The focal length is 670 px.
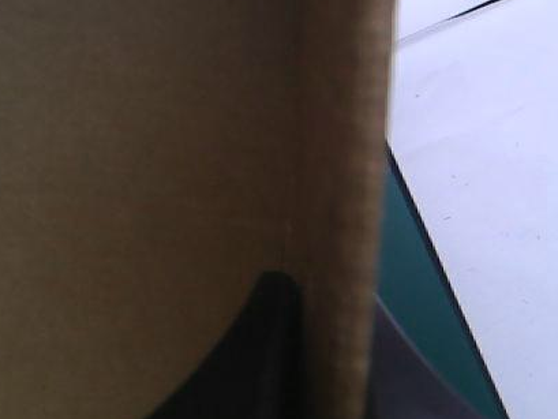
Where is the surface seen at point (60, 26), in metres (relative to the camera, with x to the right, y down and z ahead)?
(-0.054, -0.045, 0.165)

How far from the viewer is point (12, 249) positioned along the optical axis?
0.609 feet

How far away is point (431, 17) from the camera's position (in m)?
0.341

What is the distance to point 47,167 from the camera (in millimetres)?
178

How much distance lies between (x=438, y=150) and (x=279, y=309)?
10.38 inches

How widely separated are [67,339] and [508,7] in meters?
0.268

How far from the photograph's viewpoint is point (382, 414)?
7.8 centimetres

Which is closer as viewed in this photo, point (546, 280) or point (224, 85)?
point (224, 85)

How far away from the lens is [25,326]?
19.3 cm

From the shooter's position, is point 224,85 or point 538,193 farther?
point 538,193

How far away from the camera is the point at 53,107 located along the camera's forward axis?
0.565 feet

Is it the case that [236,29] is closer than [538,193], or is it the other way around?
[236,29]

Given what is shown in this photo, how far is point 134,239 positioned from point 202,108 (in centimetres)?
4.1

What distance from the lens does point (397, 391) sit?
0.083m

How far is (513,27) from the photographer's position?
1.122 ft

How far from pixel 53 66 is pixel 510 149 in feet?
0.841

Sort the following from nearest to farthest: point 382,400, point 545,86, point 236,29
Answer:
point 382,400
point 236,29
point 545,86

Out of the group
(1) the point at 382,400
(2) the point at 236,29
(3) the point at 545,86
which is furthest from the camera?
(3) the point at 545,86

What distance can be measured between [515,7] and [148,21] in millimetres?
241

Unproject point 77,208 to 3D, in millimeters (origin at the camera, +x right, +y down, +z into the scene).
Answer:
(-53, -1, 182)

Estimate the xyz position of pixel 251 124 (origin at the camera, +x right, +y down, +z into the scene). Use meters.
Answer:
(-0.007, -0.022, 0.173)

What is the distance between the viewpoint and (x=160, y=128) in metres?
0.175

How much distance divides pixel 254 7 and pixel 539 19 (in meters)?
0.237
